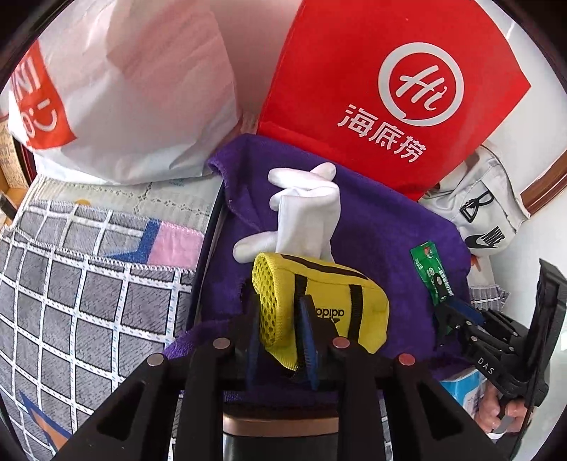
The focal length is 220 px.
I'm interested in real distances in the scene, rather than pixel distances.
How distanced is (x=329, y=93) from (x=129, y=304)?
0.224 meters

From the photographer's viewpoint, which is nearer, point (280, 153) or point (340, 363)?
point (340, 363)

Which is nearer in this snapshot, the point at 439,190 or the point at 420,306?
the point at 420,306

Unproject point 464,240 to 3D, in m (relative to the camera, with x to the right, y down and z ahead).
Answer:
(0.315, -0.010, 0.273)

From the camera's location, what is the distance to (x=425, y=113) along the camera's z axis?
134mm

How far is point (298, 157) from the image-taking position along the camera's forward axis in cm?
19.5

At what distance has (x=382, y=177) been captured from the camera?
8.50 inches

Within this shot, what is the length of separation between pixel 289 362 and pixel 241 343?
0.128ft

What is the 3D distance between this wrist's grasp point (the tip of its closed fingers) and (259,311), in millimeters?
30

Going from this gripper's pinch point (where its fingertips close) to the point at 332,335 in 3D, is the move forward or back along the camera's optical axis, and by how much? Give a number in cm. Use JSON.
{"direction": "back", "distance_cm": 5.0}

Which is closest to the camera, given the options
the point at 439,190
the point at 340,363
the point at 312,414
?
the point at 340,363

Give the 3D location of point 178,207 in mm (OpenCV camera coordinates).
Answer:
(-87, -33, 171)

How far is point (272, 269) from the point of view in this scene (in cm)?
11.6

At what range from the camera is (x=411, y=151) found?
17.7cm

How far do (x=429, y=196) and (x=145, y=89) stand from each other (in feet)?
1.198

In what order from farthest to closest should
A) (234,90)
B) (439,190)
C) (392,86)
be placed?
(439,190), (234,90), (392,86)

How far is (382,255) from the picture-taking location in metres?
0.218

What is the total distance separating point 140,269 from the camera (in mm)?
140

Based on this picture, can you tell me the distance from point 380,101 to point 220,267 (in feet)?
0.609

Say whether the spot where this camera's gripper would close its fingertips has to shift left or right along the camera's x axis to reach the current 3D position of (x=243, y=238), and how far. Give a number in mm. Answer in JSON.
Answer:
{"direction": "left", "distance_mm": 26}

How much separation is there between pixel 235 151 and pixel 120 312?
0.156 metres

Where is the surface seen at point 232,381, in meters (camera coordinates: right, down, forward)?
(-0.016, 0.045, 0.062)

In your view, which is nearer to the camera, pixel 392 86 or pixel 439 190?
pixel 392 86

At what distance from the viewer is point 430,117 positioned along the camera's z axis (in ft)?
0.446

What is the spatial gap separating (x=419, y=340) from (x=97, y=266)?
1.047 feet

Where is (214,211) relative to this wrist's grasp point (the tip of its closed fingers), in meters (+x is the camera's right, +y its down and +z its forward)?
(-0.046, -0.060, 0.019)

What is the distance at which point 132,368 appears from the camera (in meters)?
0.108
